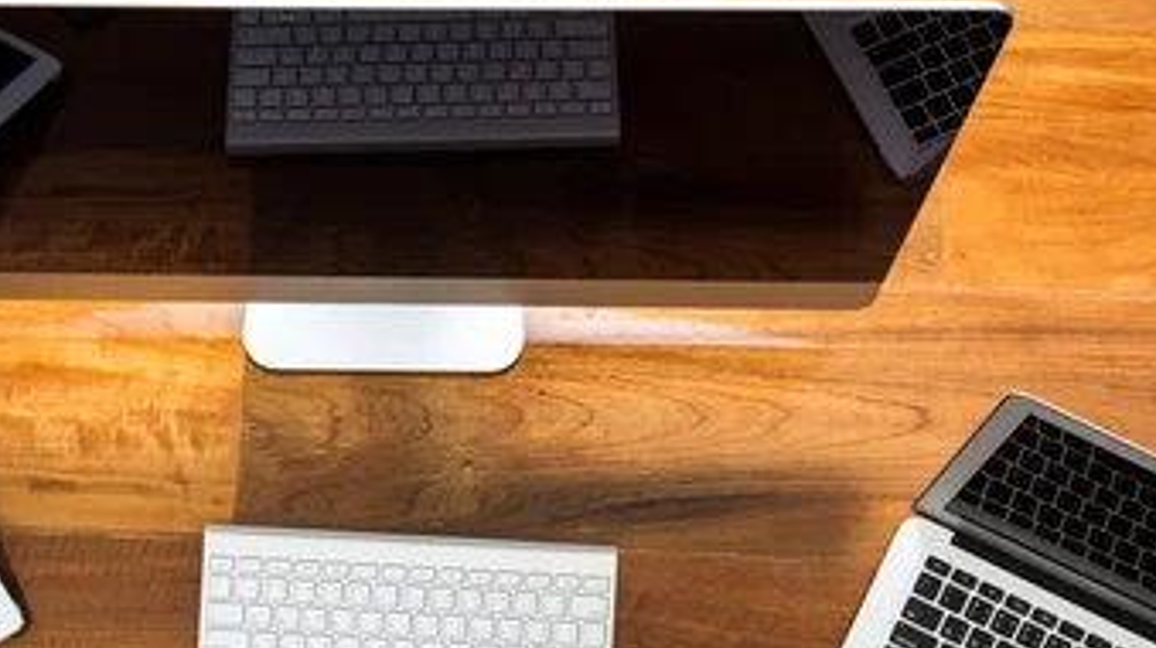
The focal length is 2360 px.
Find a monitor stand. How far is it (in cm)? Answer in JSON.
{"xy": [383, 335], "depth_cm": 158.0}
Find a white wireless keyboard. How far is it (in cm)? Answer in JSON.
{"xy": [407, 632], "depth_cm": 155.1}
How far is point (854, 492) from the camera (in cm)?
158.1
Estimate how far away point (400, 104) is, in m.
1.300
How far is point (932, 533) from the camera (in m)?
1.559
